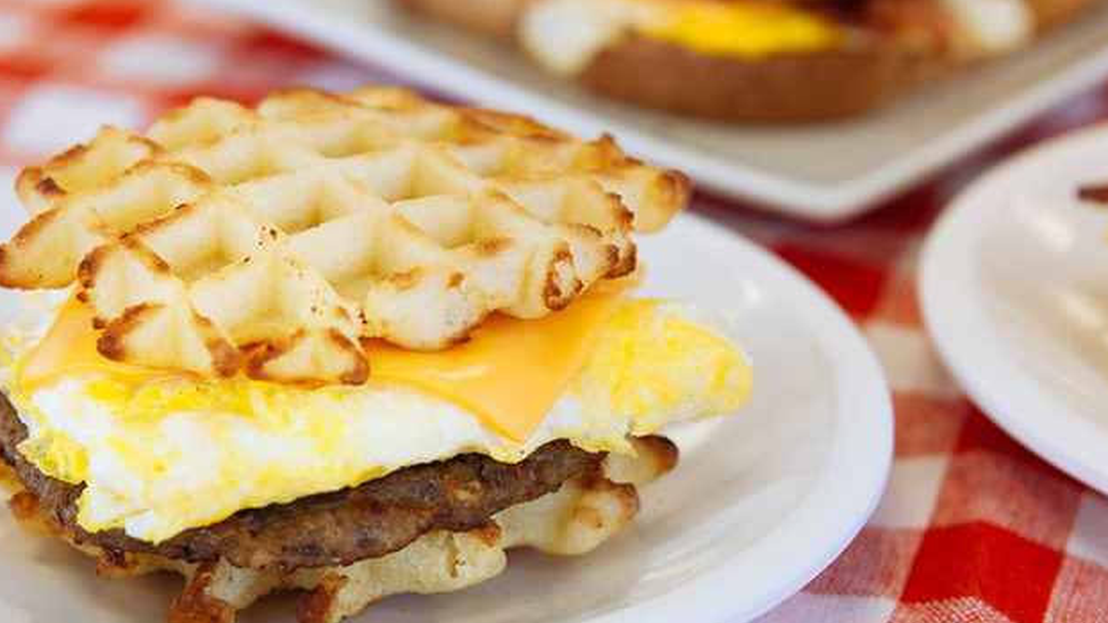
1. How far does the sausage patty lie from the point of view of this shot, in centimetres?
~32.5 centimetres.
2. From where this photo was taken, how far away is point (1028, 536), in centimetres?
~38.7 centimetres.
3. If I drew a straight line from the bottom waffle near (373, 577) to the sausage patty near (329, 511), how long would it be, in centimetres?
~1.8 centimetres.
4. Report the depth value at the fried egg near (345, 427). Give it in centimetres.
~31.9 centimetres.
